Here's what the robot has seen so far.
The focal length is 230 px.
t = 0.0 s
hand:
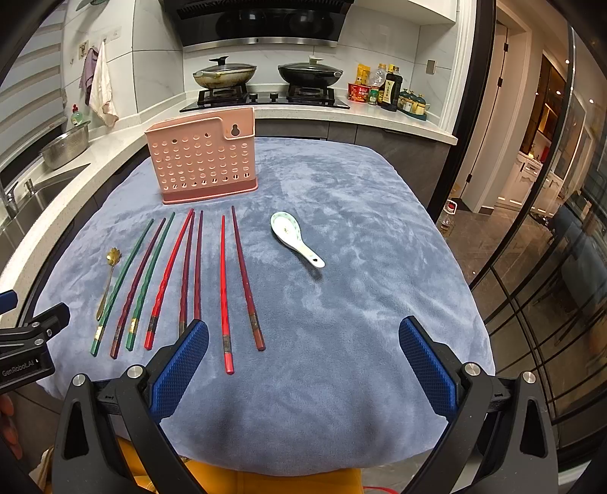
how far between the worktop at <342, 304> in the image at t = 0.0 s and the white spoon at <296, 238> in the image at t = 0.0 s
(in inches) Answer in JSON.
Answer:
{"estimate_in": 4.5}
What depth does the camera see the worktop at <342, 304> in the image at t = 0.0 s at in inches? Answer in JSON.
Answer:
{"estimate_in": 9.9}
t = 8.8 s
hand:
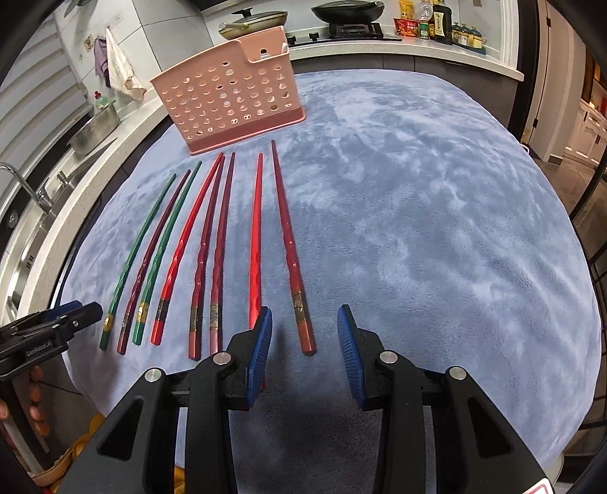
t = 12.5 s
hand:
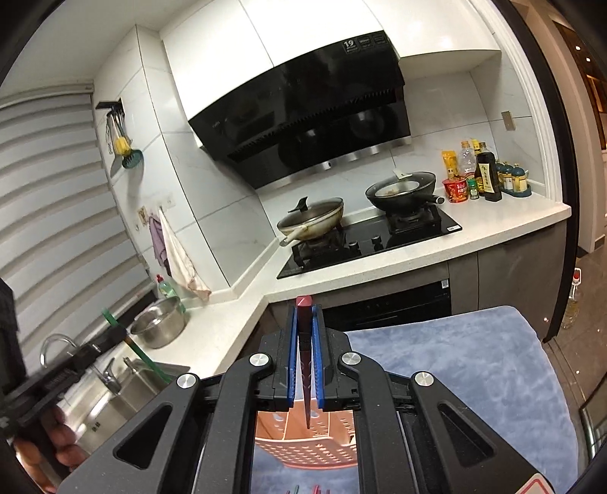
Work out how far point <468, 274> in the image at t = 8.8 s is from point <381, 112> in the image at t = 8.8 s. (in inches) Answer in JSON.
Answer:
{"estimate_in": 9.4}
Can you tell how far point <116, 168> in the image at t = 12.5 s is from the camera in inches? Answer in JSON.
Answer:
{"estimate_in": 27.0}
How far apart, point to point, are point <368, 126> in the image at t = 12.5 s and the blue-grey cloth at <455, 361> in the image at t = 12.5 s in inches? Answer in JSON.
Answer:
{"estimate_in": 39.6}
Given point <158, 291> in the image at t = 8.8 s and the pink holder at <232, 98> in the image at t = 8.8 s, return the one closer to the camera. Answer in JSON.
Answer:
{"estimate": "point <158, 291> in the image at t = 8.8 s"}
